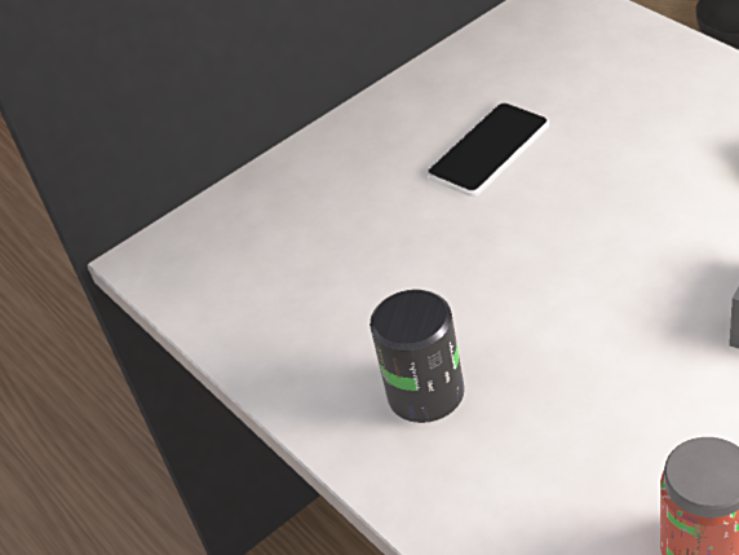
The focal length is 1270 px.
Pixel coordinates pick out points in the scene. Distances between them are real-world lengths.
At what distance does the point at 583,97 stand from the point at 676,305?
0.351 meters

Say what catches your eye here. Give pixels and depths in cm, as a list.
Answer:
- phone (487, 149): 143.1 cm
- can (417, 355): 110.8 cm

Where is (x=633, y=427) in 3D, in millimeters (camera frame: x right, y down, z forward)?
(239, 135, 1135)

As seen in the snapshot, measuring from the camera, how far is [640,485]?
1.090m

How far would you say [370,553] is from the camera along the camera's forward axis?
1826mm

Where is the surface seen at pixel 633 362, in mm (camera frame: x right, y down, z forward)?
(250, 81, 1188)

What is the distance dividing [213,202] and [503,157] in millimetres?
333

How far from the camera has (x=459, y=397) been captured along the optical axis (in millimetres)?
1178

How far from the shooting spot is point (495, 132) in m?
1.450

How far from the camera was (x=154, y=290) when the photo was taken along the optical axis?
4.489ft

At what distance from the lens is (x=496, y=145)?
1.433m

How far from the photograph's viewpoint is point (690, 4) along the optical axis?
2.633 metres

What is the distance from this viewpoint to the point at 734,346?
3.870 feet
